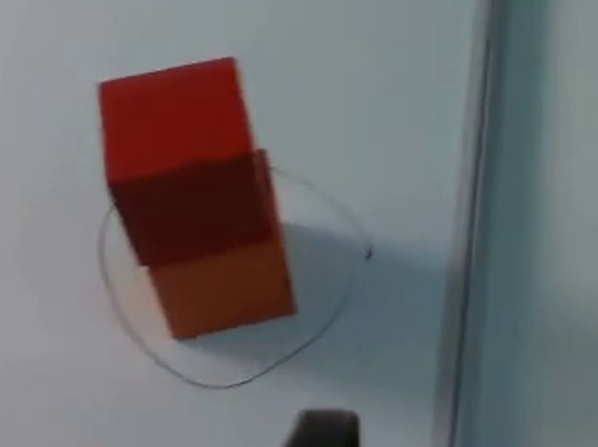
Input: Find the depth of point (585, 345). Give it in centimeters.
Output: 43.7
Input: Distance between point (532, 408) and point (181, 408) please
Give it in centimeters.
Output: 13.5
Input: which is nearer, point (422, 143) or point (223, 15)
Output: point (422, 143)
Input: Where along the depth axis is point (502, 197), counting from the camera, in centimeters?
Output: 49.1
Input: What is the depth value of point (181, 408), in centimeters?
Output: 44.7
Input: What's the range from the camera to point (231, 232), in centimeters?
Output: 41.5
